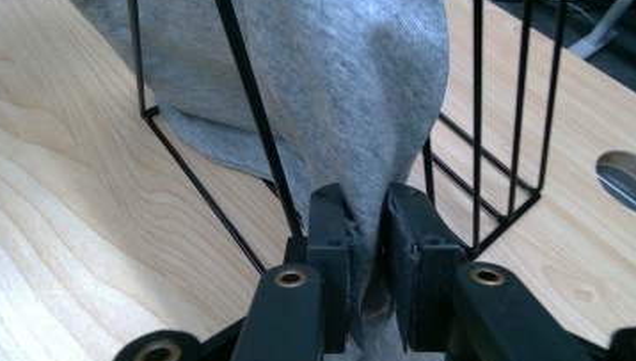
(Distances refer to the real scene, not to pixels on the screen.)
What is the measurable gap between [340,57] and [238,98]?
0.342 ft

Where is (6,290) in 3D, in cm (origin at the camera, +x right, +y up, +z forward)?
(-14.5, -5.1, 18.3)

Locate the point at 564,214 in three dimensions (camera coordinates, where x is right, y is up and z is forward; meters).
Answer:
(0.150, -0.021, 0.228)

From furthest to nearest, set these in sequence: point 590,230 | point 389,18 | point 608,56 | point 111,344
point 608,56 → point 590,230 → point 111,344 → point 389,18

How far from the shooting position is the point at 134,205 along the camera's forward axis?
0.693 feet

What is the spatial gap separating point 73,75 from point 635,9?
79.11 inches

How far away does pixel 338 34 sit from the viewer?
96 millimetres

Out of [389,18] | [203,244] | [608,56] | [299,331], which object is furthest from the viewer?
[608,56]

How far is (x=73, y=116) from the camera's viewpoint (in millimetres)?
241

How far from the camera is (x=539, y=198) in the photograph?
0.759ft

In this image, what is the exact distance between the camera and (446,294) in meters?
0.07

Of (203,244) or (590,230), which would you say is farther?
(590,230)

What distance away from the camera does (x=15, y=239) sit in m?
0.20

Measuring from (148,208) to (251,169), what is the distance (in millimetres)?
59

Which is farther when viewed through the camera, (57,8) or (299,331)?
(57,8)

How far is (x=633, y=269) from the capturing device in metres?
0.21

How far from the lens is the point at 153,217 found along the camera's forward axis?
0.21 m

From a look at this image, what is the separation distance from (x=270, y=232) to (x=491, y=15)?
0.907 ft

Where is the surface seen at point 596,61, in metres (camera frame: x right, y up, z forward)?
(0.979, 0.419, 1.324)

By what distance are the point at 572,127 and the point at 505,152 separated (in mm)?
63

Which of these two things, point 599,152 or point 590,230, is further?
point 599,152

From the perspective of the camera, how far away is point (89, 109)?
245 mm

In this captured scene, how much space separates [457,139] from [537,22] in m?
1.49
